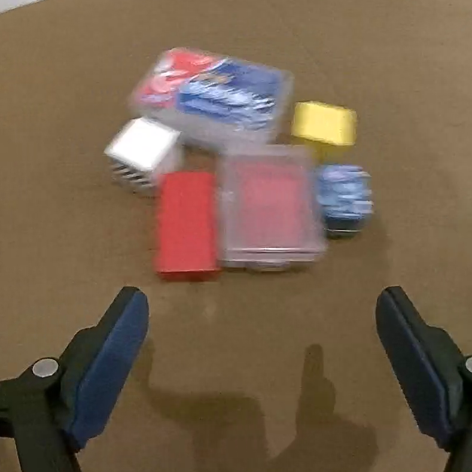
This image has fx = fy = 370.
Query: With the camera turned upside down around its lens axis, which side of the yellow cube @ (324, 127) would the white cube @ (145, 151) be on, left or right?
Result: right
Query: From the camera's view, which side of the white cube @ (145, 151) should I push, right or left, to slide it toward the yellow cube @ (324, 127)?
Result: left
